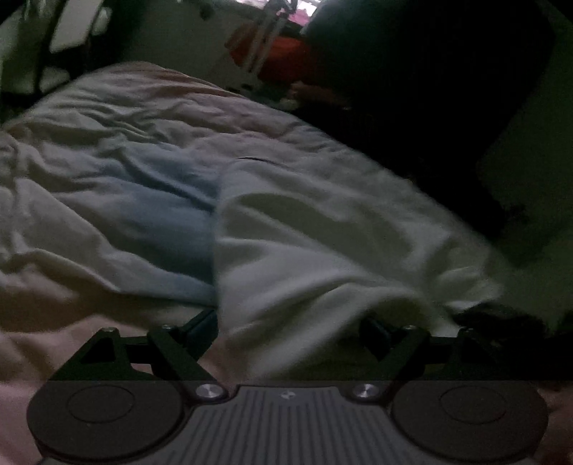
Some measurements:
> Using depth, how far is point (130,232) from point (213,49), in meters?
1.564 m.
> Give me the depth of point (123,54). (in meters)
1.099 m.
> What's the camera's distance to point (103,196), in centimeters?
20.2 cm.
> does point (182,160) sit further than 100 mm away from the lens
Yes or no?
Yes.
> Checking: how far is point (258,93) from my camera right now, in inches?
46.7 in.
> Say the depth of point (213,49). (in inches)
46.8 in.
